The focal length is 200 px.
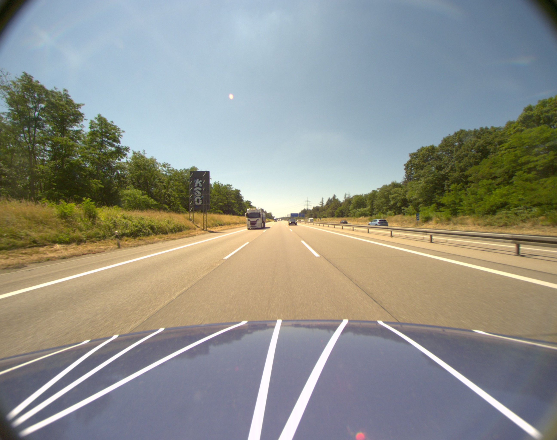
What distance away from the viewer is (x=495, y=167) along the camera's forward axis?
35.0 meters

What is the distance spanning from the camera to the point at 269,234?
864 inches

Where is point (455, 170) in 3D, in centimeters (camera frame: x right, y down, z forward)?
(4025, -1182, 4470)

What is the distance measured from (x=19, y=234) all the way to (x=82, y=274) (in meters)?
6.58

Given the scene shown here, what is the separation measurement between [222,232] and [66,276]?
2169cm

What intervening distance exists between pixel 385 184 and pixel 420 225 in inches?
1503

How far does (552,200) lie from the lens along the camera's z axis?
73.1 ft

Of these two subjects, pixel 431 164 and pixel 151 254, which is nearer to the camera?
pixel 151 254

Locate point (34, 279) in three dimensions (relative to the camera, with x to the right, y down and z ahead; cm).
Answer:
(-789, 184, 631)

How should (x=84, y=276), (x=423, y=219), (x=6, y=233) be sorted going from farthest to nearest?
(x=423, y=219)
(x=6, y=233)
(x=84, y=276)

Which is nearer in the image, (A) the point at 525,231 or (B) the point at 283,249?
(B) the point at 283,249

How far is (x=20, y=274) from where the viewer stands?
6.96m

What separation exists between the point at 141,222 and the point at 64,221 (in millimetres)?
5032

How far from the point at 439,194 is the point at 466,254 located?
5024 centimetres

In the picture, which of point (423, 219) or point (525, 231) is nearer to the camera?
point (525, 231)

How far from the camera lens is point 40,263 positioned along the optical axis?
8198 mm

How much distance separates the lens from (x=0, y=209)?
392 inches

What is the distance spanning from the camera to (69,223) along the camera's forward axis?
1217 cm

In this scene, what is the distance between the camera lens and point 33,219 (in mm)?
10757

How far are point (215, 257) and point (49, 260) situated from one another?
7.11m

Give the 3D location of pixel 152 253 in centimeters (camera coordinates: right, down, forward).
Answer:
(-698, 173, 1069)

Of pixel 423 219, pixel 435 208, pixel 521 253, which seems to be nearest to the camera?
pixel 521 253

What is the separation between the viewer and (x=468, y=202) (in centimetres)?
3142
